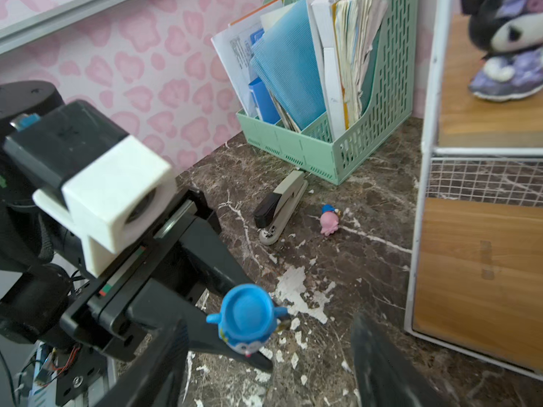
1. width of the blue toy at <247, 319>?
Options: 5.4 centimeters | 2.6 centimeters
2.6 centimeters
2. Distance, the blue toy at <247, 319> to the pink toy at <329, 221>?
Options: 30.6 centimeters | 9.2 centimeters | 16.8 centimeters
30.6 centimeters
